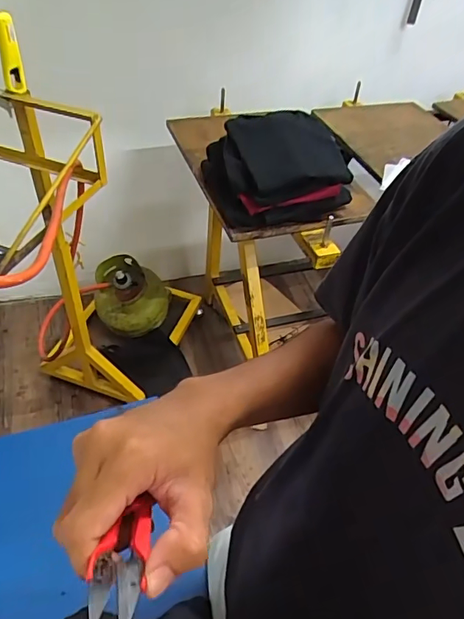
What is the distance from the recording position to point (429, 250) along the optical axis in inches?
10.98

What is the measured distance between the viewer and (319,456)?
35.2cm

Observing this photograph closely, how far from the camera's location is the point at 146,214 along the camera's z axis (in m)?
1.920

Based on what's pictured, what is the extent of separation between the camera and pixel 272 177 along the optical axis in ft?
3.445

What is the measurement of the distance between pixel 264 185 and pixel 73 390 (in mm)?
1108

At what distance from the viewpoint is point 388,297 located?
0.994ft

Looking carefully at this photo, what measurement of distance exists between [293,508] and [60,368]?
4.712 ft

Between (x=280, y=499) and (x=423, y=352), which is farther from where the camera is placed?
(x=280, y=499)

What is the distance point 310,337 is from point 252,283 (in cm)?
105.4

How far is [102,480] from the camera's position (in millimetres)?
237

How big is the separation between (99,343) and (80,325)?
0.352m

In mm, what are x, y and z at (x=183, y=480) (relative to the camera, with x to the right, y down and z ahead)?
(-26, 93, 259)

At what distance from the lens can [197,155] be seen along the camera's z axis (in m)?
1.305

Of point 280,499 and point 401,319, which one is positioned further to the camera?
point 280,499

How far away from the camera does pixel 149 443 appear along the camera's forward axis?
0.249 meters

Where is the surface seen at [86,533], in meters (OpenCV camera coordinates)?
(-0.068, 0.105, 0.224)

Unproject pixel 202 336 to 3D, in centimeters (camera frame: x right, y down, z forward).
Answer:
(-12.0, 10.8, 192.5)

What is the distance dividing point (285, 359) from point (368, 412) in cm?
12.1

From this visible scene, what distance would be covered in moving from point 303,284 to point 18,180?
1273 millimetres

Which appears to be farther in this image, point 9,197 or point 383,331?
point 9,197

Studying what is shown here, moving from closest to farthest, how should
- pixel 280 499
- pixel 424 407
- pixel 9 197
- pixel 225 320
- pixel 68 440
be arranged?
pixel 424 407, pixel 280 499, pixel 68 440, pixel 9 197, pixel 225 320

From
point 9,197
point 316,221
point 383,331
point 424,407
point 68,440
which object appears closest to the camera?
point 424,407

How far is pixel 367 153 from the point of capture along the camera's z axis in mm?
1464
